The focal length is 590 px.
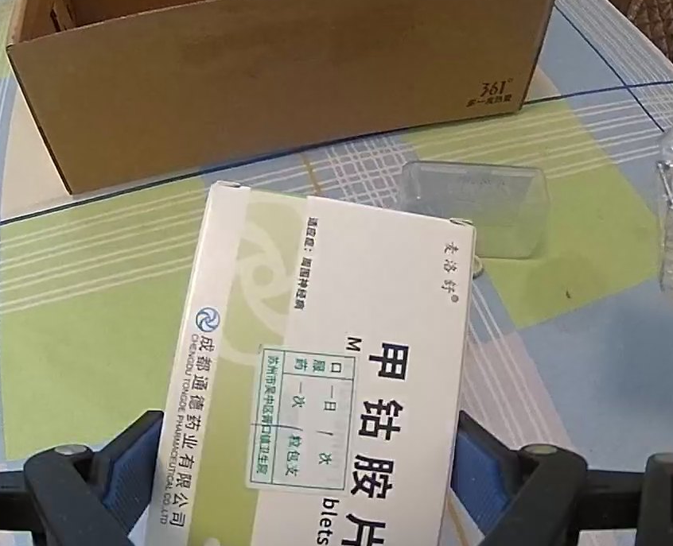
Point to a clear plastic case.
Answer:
(478, 201)

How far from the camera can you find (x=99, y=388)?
301mm

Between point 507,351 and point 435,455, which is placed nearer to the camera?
point 435,455

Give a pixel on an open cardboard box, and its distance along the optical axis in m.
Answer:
(286,35), 0.316 m

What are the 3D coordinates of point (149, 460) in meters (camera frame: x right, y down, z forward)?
(-0.043, 0.043, 0.127)

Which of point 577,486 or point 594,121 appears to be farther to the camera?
point 594,121

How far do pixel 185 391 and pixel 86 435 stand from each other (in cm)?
18.8

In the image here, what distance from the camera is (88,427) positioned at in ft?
0.944

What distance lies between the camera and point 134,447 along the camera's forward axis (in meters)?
0.120

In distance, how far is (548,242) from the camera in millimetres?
368

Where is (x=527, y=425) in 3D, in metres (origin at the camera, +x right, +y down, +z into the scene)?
(0.102, 0.081, 0.298)

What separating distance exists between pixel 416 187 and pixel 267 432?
208 millimetres

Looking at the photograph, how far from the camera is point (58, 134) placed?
0.325 metres

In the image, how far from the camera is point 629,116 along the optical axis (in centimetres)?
44.4

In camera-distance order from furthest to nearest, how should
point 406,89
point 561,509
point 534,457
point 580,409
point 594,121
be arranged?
point 594,121 > point 406,89 > point 580,409 > point 534,457 > point 561,509

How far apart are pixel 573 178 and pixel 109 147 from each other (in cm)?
31.6

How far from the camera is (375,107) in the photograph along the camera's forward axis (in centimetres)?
38.8

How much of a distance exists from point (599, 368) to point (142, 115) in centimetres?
30.8

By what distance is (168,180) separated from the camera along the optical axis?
38.7cm
